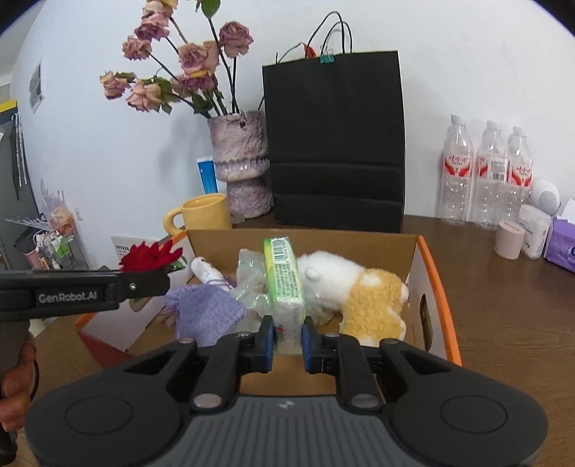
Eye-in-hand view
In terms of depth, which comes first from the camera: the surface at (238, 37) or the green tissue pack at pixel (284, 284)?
the green tissue pack at pixel (284, 284)
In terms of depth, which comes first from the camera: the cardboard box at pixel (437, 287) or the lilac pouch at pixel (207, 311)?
the cardboard box
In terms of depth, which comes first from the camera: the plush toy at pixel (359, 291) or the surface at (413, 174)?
the plush toy at pixel (359, 291)
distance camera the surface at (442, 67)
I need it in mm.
359 millimeters
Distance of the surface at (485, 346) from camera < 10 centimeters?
no
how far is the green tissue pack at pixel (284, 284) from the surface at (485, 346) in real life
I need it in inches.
9.4 inches
